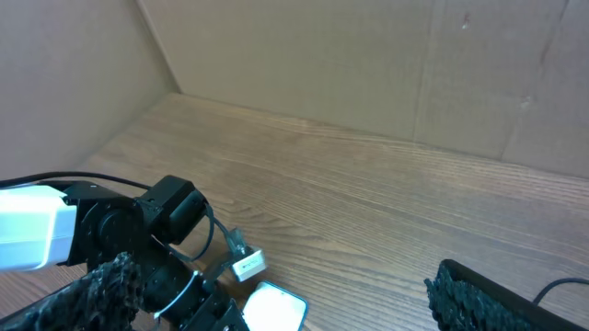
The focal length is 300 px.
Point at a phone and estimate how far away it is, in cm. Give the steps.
Pixel: (274, 311)
Opposite edges: (245, 306), (306, 306)
Apparent span = 306 - 245 = 61 px
Actual span ≈ 8.5 cm
Distance = focal length * actual span / apparent span = 300 * 8.5 / 61 = 41.8 cm
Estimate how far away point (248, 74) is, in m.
0.695
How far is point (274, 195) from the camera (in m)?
0.554
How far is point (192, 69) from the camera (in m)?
0.798
